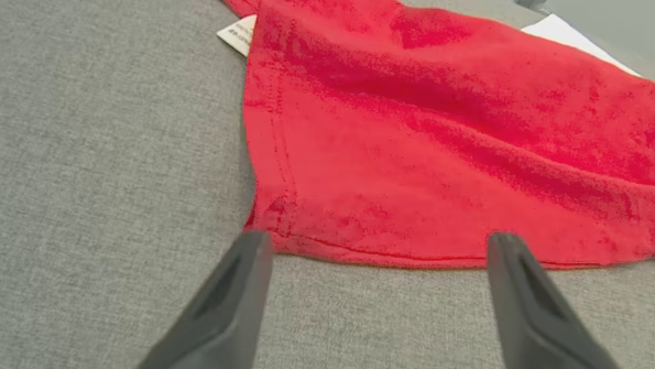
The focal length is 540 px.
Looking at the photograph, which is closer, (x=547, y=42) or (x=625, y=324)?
(x=625, y=324)

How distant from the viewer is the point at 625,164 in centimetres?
28.8

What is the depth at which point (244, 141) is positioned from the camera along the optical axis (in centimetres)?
23.7

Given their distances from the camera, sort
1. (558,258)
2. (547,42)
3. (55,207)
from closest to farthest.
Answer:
(55,207), (558,258), (547,42)

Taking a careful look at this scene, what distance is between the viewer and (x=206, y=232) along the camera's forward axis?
8.04 inches

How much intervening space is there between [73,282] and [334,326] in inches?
3.53

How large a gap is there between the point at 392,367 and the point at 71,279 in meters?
0.114

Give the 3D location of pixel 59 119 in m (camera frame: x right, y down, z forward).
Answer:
(-0.103, -0.025, 0.217)

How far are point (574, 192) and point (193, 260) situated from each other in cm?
18.2

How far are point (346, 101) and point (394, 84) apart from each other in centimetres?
2.6

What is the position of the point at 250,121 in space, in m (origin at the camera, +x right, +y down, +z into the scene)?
(-0.033, -0.027, 0.238)

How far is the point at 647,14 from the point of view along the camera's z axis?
0.747m

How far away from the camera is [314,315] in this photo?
0.641 ft

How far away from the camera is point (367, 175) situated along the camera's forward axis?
0.238 meters

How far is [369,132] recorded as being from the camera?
25.7 centimetres

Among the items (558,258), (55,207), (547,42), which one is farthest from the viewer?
(547,42)

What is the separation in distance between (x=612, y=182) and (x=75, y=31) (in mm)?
262

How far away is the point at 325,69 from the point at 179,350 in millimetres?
204

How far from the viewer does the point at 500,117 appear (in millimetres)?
276

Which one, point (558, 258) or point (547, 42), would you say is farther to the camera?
point (547, 42)

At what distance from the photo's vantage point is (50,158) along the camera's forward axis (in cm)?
20.5

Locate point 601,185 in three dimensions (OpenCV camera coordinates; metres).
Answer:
(0.136, 0.000, 0.257)

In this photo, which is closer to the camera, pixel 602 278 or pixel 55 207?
pixel 55 207
